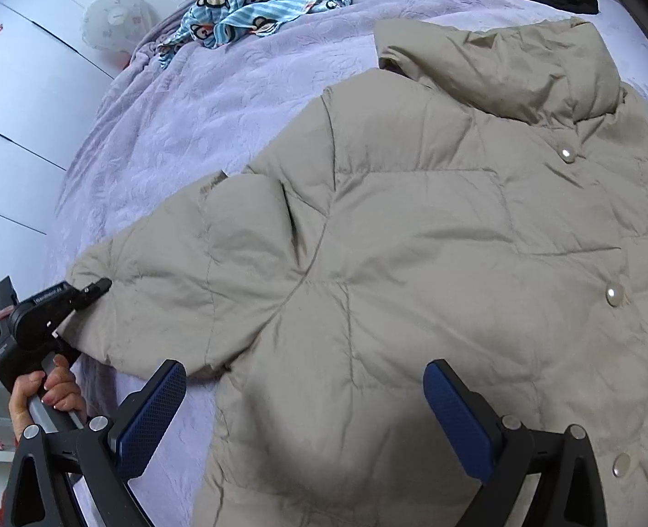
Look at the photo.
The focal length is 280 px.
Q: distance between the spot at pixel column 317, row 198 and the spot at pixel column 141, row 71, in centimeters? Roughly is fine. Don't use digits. eighty-five centimetres
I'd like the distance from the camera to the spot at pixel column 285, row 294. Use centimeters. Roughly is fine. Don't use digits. fifteen centimetres
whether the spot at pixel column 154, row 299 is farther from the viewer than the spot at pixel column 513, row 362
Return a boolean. true
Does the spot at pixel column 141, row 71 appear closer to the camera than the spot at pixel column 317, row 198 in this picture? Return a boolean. false
